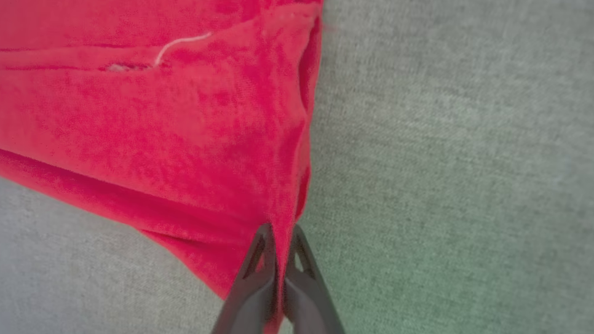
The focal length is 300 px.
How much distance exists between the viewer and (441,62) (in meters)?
0.097

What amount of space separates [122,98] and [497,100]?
0.127m

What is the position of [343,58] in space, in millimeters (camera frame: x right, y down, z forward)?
(15, -35, 101)

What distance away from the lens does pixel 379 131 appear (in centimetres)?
10.1

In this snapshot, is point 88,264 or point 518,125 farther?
point 88,264

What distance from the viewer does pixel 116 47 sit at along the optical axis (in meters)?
0.110

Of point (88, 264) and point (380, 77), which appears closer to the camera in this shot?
point (380, 77)

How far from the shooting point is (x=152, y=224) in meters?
0.111

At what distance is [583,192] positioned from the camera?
0.093 meters

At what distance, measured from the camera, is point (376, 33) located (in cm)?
10.0

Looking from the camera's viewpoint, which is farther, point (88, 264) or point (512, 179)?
point (88, 264)

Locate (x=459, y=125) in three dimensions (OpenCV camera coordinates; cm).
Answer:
(5.0, -1.3, 9.8)

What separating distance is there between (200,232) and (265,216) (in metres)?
0.026

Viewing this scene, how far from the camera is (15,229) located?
13.4 centimetres

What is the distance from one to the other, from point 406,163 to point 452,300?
48mm

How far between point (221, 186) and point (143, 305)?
0.226ft

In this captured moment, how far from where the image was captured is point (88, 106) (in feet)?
0.370
